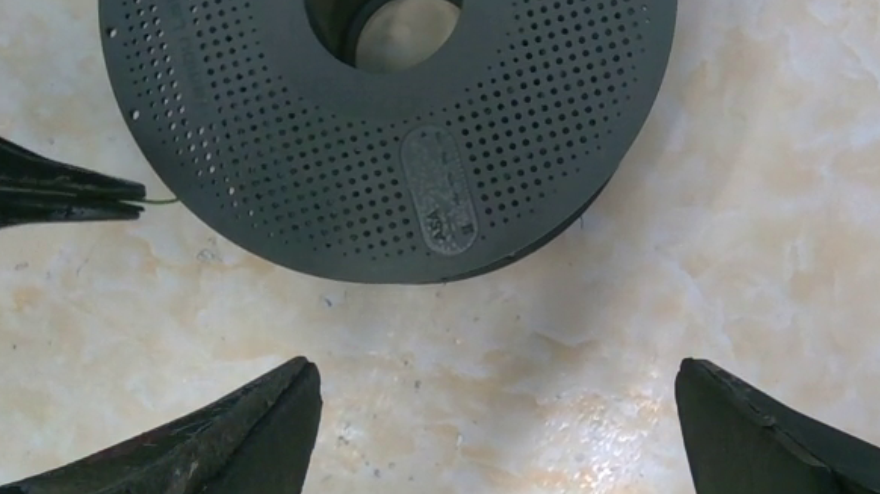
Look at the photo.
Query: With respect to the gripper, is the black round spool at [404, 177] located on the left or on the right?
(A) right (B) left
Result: B
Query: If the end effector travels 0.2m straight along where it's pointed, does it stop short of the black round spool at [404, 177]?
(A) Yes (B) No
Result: B
